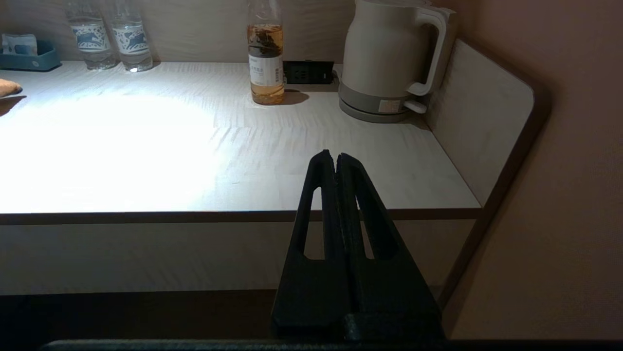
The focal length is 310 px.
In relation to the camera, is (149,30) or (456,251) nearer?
(456,251)

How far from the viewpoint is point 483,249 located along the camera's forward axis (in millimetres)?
452

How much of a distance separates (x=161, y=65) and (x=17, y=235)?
0.50 meters

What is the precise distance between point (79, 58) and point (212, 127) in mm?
498

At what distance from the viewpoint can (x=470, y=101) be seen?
1.376 ft

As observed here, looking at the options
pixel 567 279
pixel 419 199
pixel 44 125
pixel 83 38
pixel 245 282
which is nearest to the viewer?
pixel 567 279

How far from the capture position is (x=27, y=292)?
43.5cm

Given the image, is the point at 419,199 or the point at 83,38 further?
the point at 83,38

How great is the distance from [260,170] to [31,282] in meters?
0.34

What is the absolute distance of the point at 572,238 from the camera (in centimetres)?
31.0

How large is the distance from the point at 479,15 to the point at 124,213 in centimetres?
52.5

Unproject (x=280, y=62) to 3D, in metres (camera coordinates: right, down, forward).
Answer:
(-0.060, -0.203, 0.563)

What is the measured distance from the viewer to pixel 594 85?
27.5 centimetres

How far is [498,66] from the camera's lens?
364 millimetres

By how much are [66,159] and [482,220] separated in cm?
58.9

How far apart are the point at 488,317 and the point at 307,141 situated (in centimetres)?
37.1

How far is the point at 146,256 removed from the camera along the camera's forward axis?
16.20 inches

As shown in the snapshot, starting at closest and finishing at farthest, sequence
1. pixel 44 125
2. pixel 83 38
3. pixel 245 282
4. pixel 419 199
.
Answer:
pixel 419 199 < pixel 245 282 < pixel 44 125 < pixel 83 38

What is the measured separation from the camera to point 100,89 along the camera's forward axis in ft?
2.06

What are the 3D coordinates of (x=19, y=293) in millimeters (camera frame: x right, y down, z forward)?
(-411, 164, 435)

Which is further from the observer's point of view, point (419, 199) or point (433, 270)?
point (433, 270)

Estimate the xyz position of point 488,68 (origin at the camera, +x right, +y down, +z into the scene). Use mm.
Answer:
(213, -130, 381)

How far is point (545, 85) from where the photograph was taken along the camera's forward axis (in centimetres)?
32.5
